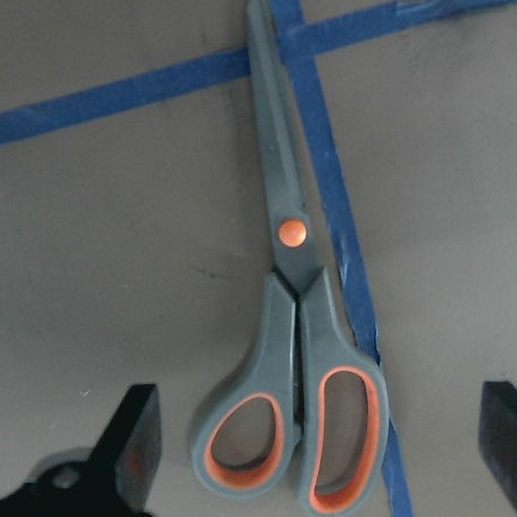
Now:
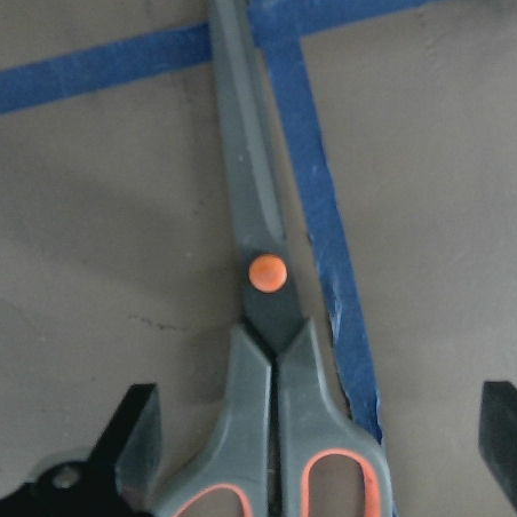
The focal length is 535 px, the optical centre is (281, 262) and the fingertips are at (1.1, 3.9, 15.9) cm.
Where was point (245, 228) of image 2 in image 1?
[275, 199]
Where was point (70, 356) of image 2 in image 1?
[144, 299]
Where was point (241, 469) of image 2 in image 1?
[273, 382]
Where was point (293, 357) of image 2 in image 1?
[312, 297]
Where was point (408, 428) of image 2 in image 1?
[401, 353]
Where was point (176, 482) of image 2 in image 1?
[225, 392]
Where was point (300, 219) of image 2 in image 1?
[315, 192]
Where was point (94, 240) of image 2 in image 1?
[163, 212]
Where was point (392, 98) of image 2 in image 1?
[384, 100]
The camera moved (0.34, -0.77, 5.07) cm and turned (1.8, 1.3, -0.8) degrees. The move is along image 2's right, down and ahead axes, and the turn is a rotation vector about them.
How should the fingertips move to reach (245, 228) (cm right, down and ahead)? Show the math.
Same point in image 1: (275, 199)
Lens distortion: small
With the camera's turn undone = (275, 199) rotated by (-1.8, -1.3, 0.8) degrees = (264, 216)
Disparity in x = 264 − 245 = 19 px
Pixels from centre = 264 − 281 = -17 px
Depth = (focal length × move right − pixels from centre × move ahead) / disparity = (535 × 0.34 − (-17) × 5.07) / 19 = (181.9 − (-86.19)) / 19 = 268.09 / 19 = 14.1 cm
Right of the camera = (x − centre x) × depth / focal length = (245 − 281) × 14.1 / 535 = -0.9 cm
Down from the camera = (y − centre y) × depth / focal length = (228 − 262) × 14.1 / 535 = -0.9 cm
From the fingertips = (right, down, depth) − fingertips = (-0.9, -0.9, 14.1) − (1.1, 3.9, 15.9) = (-2.0, -4.8, -1.8) cm
Between the fingers? no
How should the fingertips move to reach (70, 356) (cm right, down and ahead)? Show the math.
Same point in image 1: (144, 299)
Lens distortion: small
With the camera's turn undone = (144, 299) rotated by (-1.8, -1.3, 0.8) degrees = (130, 314)
Disparity in x = 130 − 70 = 60 px
Pixels from centre = 130 − 281 = -151 px
Depth = (focal length × move right − pixels from centre × move ahead) / disparity = (535 × 0.34 − (-151) × 5.07) / 60 = (181.9 − (-765.57)) / 60 = 947.47 / 60 = 15.8 cm
Right of the camera = (x − centre x) × depth / focal length = (70 − 281) × 15.8 / 535 = -6.2 cm
Down from the camera = (y − centre y) × depth / focal length = (356 − 262) × 15.8 / 535 = 2.8 cm
From the fingertips = (right, down, depth) − fingertips = (-6.2, 2.8, 15.8) − (1.1, 3.9, 15.9) = (-7.3, -1.1, -0.1) cm
Between the fingers? no
